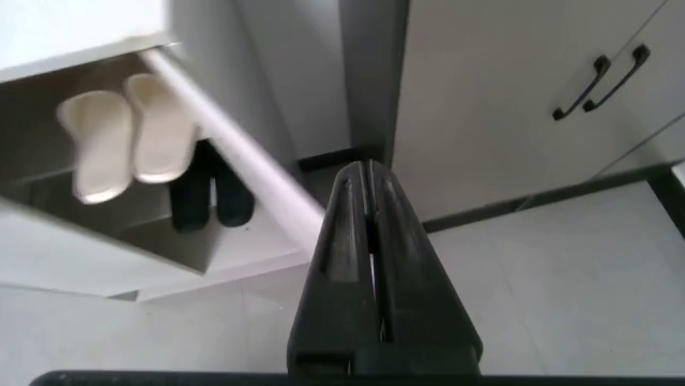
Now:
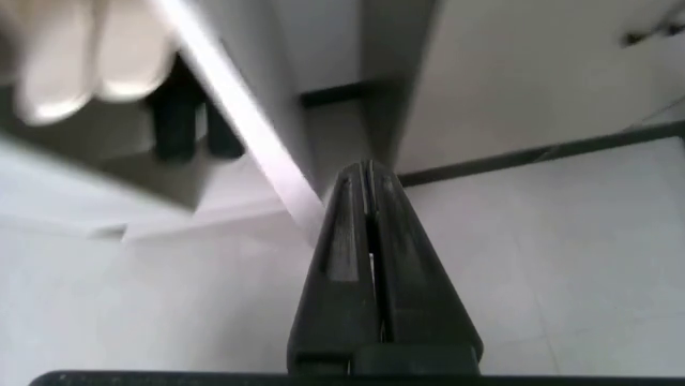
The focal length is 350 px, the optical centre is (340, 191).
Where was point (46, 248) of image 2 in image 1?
[63, 314]
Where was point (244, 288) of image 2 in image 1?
[251, 346]
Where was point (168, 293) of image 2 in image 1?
[178, 353]
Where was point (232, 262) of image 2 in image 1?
[240, 320]
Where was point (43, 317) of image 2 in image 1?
hidden
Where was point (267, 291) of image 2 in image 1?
[273, 347]
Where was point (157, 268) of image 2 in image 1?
[168, 329]
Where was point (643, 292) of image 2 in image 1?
[638, 332]
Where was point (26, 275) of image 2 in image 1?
[42, 341]
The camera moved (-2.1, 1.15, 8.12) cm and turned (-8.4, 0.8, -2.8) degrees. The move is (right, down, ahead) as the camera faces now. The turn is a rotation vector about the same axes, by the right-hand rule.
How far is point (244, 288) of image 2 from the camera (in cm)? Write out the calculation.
Match in image 1: (251, 346)
Lens distortion: small
Corrected for the turn = (251, 346) rotated by (8.4, -0.8, 2.8) degrees = (244, 284)
Disparity in y = 284 - 288 = -4 px, too small to triangulate
Depth by eye ~ 92.3 cm
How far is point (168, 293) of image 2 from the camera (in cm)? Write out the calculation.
Match in image 1: (178, 353)
Lens distortion: small
Corrected for the turn = (178, 353) rotated by (8.4, -0.8, 2.8) degrees = (175, 287)
Disparity in x = 175 - 168 = 7 px, too small to triangulate
Depth by eye ~ 93.3 cm
